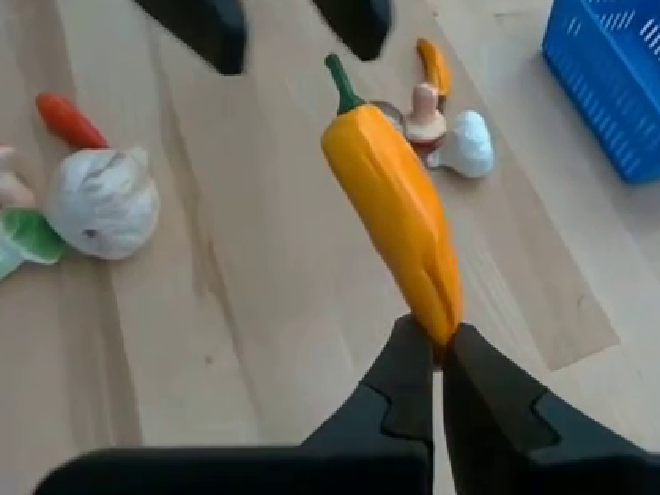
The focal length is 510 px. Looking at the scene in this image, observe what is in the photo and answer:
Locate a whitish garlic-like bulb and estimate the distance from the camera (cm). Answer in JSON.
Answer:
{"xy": [104, 202], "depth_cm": 22.2}

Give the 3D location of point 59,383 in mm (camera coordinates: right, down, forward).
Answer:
(-112, 57, 228)

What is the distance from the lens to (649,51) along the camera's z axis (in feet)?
1.18

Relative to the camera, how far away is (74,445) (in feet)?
0.71

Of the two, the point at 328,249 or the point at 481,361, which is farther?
the point at 328,249

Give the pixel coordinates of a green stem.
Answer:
(344, 84)

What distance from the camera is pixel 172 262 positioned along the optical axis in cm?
25.7

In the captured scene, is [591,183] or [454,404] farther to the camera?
[591,183]

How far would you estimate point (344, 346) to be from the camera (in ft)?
0.80

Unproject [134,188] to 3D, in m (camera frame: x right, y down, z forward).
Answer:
(-0.082, -0.025, 0.229)

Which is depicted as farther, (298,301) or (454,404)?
(298,301)

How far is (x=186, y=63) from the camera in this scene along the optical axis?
0.32 meters

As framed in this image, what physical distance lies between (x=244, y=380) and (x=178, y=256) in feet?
0.23

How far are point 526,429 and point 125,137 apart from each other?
27.5 centimetres

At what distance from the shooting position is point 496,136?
12.37 inches

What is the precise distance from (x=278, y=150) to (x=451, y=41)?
0.15 m

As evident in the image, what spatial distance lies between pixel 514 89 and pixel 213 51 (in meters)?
0.29

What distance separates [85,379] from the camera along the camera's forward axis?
22.9 centimetres

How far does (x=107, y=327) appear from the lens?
24.0 centimetres
